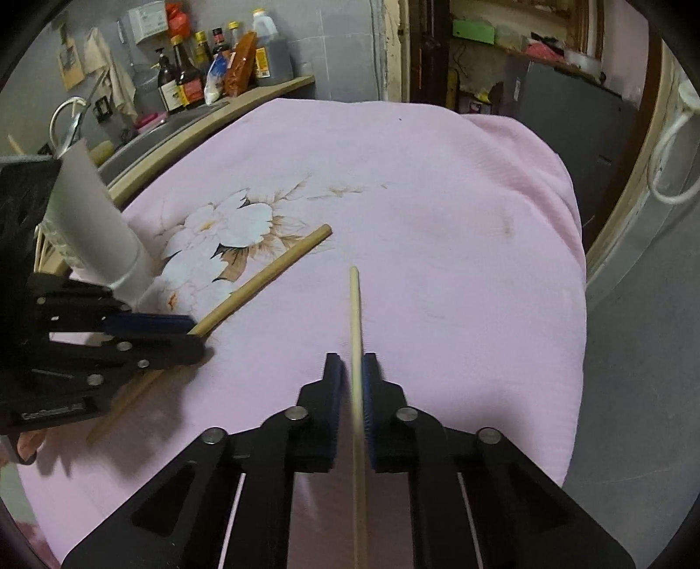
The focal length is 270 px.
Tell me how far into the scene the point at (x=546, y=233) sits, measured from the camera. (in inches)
Approx. 6.1 inches.
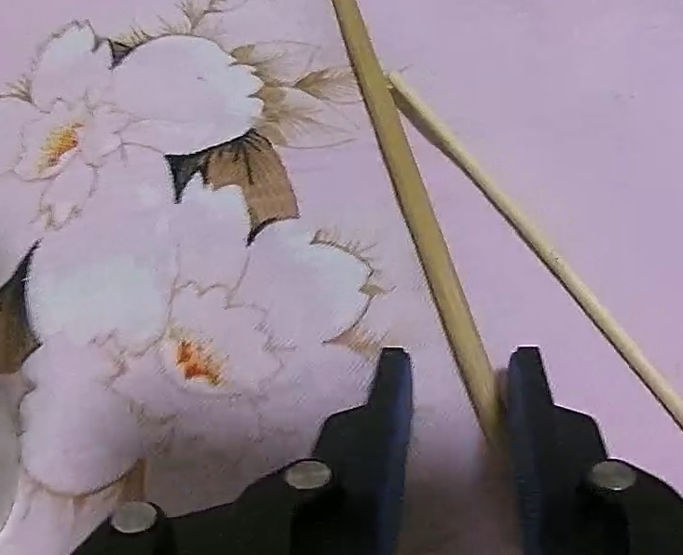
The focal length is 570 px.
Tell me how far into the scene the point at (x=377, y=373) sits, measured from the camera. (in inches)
Approx. 4.5 inches.
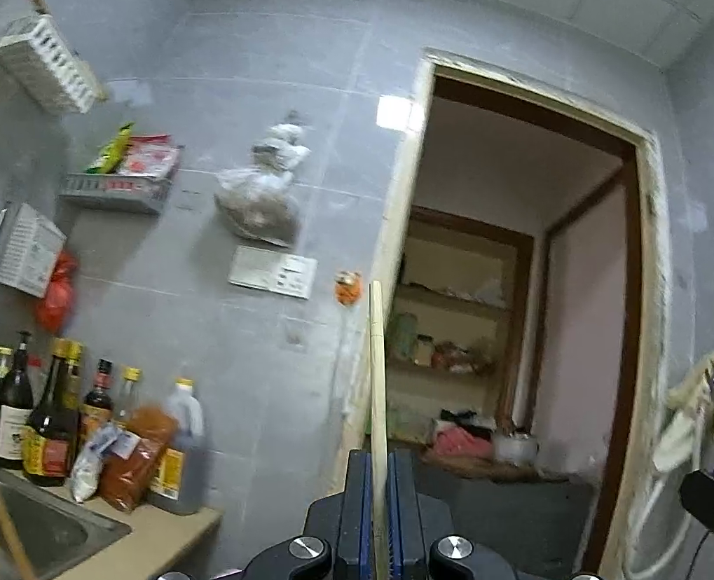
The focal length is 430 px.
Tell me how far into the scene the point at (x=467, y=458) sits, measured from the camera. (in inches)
Approx. 57.6 inches.
